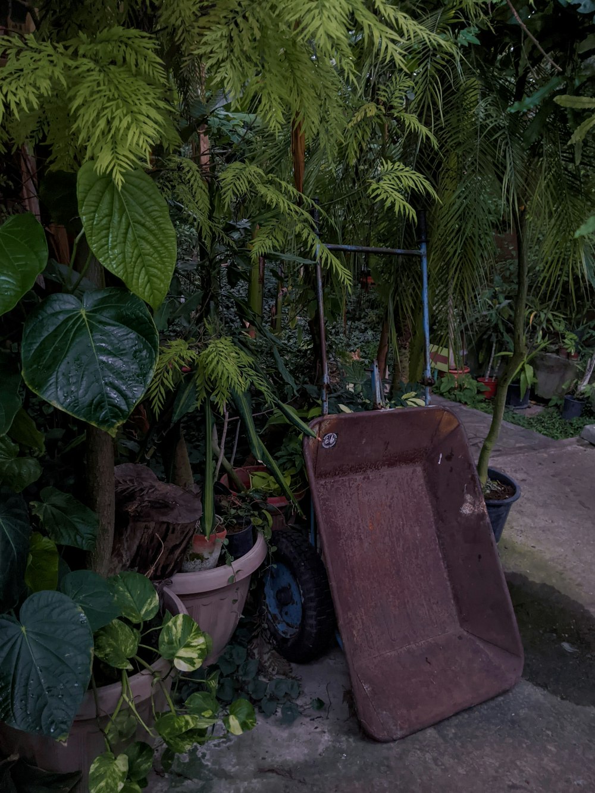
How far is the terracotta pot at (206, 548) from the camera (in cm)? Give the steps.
Edge pixels: (181, 571), (225, 531)
Actual span ~ 16.9 cm
Apparent span = sqrt((225 - 181)**2 + (571 - 531)**2) = 59 px
Focal length ~ 530 px
Depth = focal length * actual span / apparent span = 530 * 16.9 / 59 = 151.8 cm
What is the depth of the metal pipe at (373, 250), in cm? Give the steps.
Edge pixels: (327, 247), (421, 253)
Actual span ~ 29.1 cm
Apparent span = sqrt((421 - 327)**2 + (253 - 247)**2) = 94 px
Depth = focal length * actual span / apparent span = 530 * 29.1 / 94 = 164.1 cm
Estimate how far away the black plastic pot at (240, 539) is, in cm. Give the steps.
Edge pixels: (226, 547), (254, 534)
Actual span ~ 9.5 cm
Apparent span = sqrt((254 - 226)**2 + (547 - 534)**2) = 31 px
Depth = focal length * actual span / apparent span = 530 * 9.5 / 31 = 162.4 cm
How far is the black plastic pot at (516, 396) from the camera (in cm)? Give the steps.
Edge pixels: (517, 382), (517, 408)
Actual span ~ 20.9 cm
Apparent span = 408 - 382 = 26 px
Depth = focal length * actual span / apparent span = 530 * 20.9 / 26 = 426.0 cm
